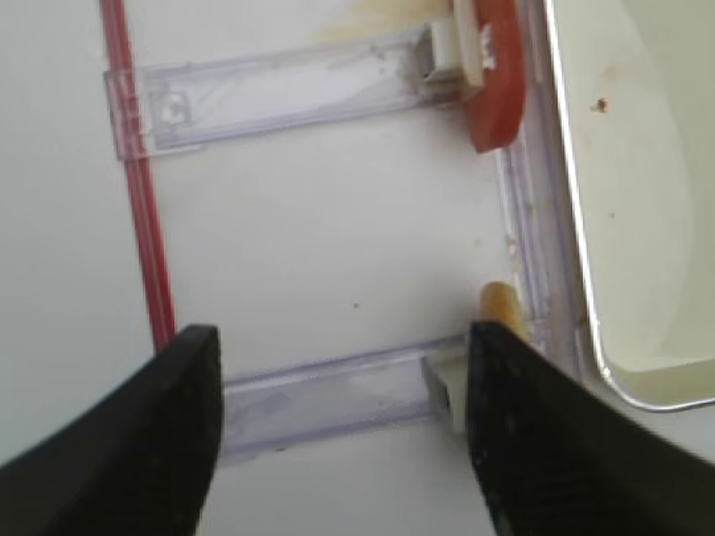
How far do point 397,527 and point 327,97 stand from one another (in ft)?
0.66

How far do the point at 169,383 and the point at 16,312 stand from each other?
0.23 m

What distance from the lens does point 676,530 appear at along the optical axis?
0.192 ft

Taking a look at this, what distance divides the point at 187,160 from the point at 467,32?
13.3 centimetres

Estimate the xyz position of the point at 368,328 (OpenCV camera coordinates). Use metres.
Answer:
(0.005, 0.027, 0.299)

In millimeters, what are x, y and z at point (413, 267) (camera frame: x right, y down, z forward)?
(25, 0, 297)

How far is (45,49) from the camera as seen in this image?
0.28 m

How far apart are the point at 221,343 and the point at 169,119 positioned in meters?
0.10

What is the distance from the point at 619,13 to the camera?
28.9 centimetres

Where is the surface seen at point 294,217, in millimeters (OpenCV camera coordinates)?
(-29, -23, 292)

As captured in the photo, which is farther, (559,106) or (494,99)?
(559,106)

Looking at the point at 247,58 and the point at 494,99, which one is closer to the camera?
the point at 494,99

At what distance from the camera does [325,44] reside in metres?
0.28

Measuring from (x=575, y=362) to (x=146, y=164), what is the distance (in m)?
0.21

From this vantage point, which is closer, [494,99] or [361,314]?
[494,99]

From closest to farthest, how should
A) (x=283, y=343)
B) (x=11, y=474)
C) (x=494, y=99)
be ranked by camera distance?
(x=11, y=474) < (x=494, y=99) < (x=283, y=343)

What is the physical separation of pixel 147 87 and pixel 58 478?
0.799 feet

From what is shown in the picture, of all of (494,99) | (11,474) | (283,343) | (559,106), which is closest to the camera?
(11,474)

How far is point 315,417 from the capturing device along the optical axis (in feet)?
0.99

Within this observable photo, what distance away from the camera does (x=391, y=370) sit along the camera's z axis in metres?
0.30

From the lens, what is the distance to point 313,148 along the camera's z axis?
289 millimetres

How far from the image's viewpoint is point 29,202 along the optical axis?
0.935ft

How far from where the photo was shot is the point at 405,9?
285 millimetres
